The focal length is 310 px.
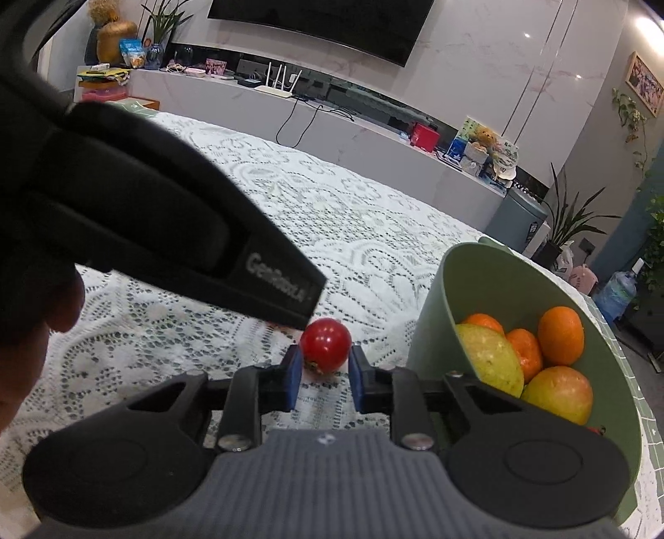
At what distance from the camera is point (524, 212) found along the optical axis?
133.3cm

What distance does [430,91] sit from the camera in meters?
1.528

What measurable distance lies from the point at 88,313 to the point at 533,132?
214.2 cm

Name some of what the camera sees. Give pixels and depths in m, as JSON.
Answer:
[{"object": "tomato", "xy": [326, 341], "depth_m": 0.142}]

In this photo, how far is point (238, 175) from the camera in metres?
0.347

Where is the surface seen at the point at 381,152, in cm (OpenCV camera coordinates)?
(26.2, -61.2, 154.8)

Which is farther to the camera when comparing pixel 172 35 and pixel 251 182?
pixel 172 35

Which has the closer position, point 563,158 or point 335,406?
point 335,406

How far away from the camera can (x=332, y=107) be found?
63.59 inches

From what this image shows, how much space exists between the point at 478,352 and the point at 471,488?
124mm

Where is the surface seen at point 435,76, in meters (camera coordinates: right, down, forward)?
(0.594, -1.108, 1.468)

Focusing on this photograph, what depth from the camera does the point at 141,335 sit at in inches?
6.02

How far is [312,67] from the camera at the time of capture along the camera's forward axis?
155.7 centimetres

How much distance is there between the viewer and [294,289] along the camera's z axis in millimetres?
78

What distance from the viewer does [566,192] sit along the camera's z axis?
158.5 centimetres

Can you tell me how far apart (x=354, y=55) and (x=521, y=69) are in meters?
1.012

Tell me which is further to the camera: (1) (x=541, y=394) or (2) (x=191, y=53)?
(2) (x=191, y=53)

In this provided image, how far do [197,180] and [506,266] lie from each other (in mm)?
239
